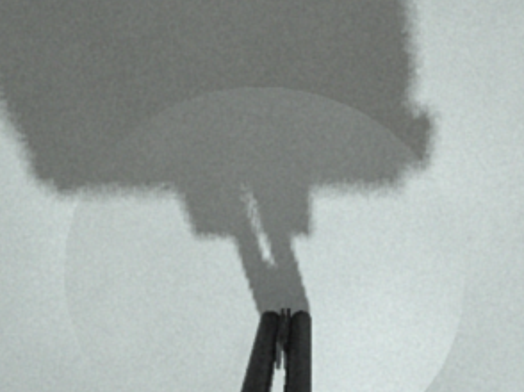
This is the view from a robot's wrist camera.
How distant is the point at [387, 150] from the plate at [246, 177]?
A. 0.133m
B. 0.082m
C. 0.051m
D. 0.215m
C.
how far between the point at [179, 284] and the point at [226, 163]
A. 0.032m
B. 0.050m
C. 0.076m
B.
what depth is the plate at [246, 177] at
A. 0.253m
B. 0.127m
B.
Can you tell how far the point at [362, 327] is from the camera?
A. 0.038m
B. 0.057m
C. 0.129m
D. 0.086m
C.
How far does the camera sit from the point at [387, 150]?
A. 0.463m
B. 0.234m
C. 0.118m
C.
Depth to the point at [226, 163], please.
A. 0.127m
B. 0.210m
A.
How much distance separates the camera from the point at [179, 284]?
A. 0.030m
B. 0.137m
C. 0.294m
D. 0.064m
B.
